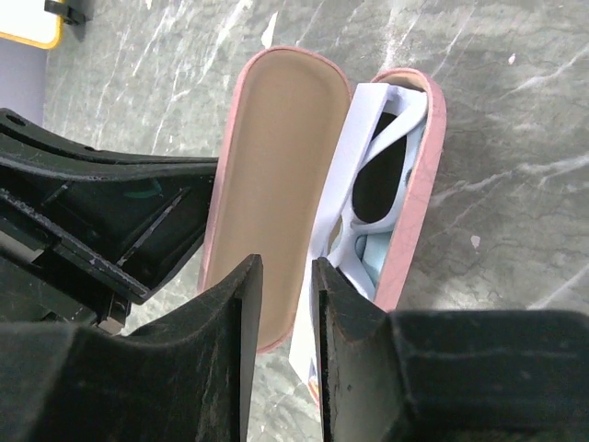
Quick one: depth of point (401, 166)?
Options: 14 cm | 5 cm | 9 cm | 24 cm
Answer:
14 cm
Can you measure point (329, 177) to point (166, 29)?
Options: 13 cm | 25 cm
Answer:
25 cm
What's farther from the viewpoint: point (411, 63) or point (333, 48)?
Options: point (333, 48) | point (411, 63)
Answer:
point (333, 48)
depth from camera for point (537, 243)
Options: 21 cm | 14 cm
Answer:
14 cm
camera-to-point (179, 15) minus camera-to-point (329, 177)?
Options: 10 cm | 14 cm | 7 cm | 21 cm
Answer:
14 cm
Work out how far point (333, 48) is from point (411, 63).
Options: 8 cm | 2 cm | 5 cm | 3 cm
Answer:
5 cm
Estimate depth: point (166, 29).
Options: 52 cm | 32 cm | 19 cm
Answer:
32 cm
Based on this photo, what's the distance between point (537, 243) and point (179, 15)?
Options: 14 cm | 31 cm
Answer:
31 cm
